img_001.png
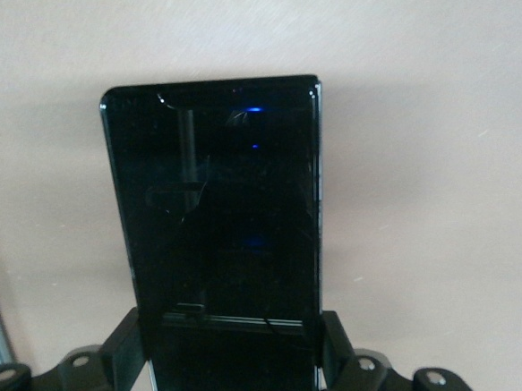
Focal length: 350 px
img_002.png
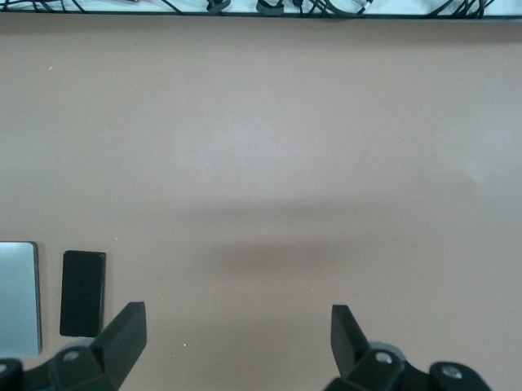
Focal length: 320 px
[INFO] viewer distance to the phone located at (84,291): 563 mm
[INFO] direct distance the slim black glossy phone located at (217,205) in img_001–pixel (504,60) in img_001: 155 mm
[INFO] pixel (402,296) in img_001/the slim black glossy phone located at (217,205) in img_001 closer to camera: The slim black glossy phone located at (217,205) in img_001
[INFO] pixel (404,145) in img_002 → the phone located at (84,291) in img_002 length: 634 mm
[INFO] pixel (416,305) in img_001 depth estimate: 216 mm
